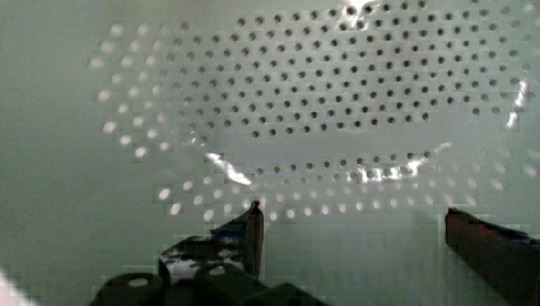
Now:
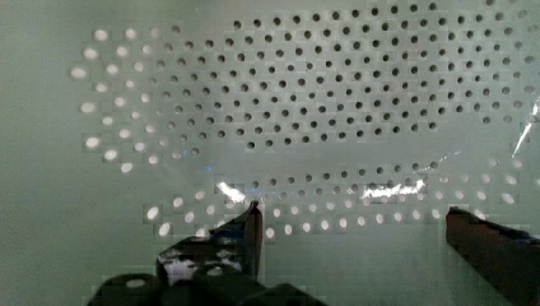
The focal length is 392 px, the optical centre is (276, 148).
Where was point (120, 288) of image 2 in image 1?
on the gripper
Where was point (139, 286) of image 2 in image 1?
on the gripper
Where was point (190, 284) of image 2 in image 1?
on the gripper
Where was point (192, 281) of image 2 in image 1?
on the gripper
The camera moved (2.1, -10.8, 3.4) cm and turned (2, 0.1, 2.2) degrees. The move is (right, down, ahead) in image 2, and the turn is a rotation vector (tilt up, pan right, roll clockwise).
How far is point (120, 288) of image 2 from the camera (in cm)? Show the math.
Match in image 1: it moves with the camera, so can't triangulate
Estimated depth ≈ 9.6 cm
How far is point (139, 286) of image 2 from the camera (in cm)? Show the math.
Match in image 1: it moves with the camera, so can't triangulate
Estimated depth ≈ 9.5 cm
